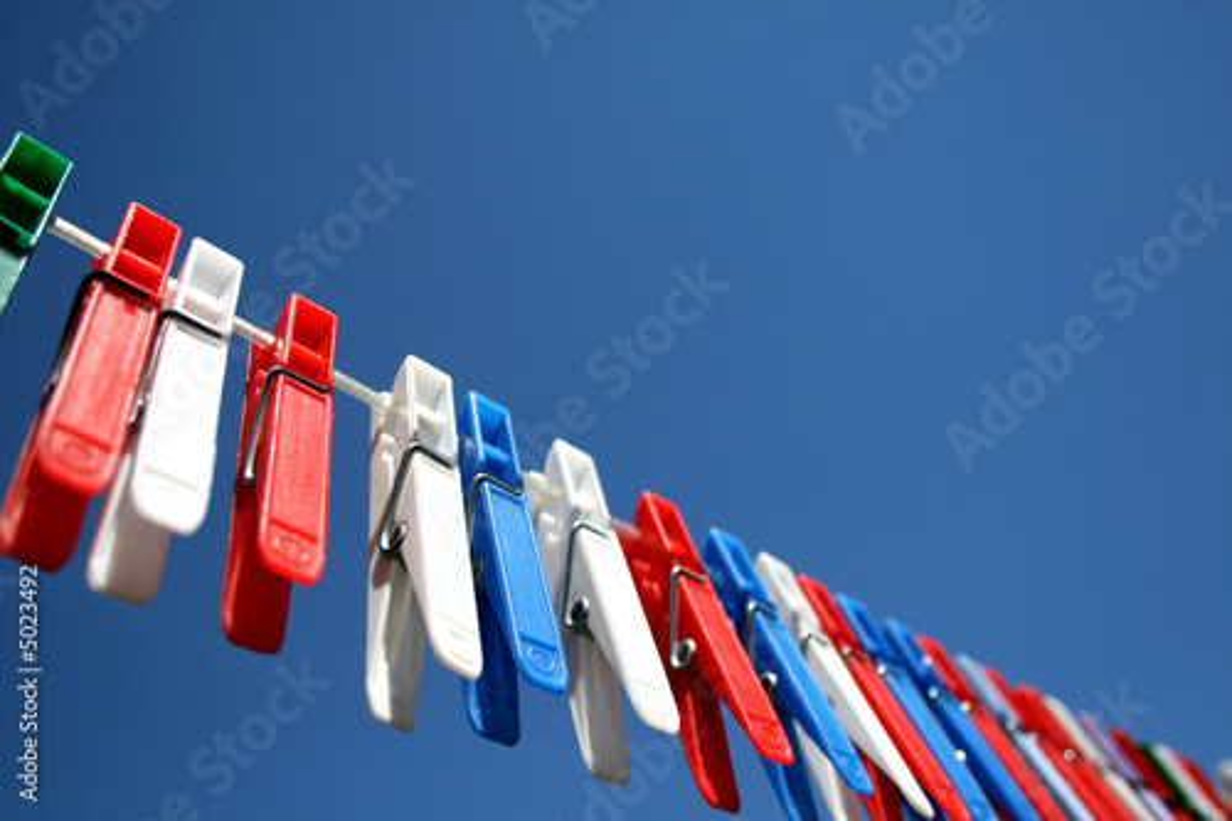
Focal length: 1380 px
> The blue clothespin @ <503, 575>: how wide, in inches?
Somewhere near 0.6 inches.
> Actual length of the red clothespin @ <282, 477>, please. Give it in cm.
6.6 centimeters or so.
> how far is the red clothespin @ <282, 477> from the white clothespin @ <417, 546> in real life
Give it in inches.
Close to 1.3 inches.
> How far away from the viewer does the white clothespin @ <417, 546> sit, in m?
0.272 meters or so.
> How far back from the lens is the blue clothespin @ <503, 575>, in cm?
Its depth is about 28.4 centimeters.
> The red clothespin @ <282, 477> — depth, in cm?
Roughly 25.2 centimeters.
